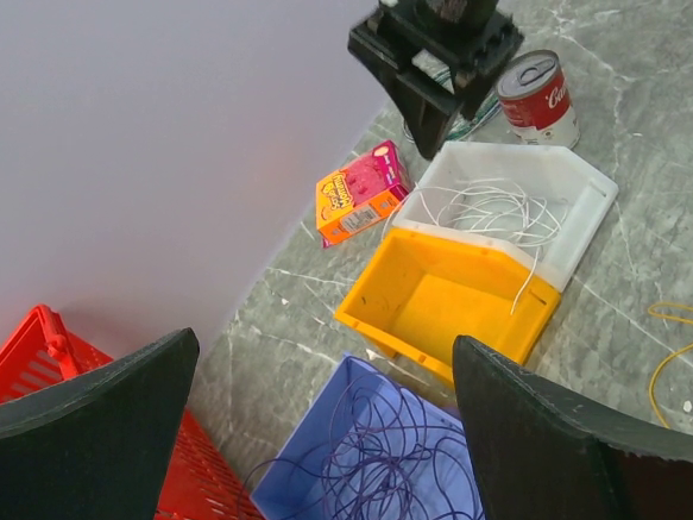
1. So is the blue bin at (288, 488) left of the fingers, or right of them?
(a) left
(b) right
(a) left
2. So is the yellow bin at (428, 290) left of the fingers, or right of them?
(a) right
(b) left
(a) right
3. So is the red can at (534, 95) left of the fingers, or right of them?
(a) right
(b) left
(a) right
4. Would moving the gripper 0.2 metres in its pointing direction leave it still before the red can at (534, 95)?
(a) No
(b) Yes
(b) Yes
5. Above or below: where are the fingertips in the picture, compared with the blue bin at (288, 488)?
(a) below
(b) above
(b) above
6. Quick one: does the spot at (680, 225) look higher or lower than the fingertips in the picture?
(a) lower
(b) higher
(b) higher
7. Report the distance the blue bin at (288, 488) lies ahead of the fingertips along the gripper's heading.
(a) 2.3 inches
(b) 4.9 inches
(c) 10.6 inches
(a) 2.3 inches
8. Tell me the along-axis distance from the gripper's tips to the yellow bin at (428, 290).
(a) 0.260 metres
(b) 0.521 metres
(a) 0.260 metres
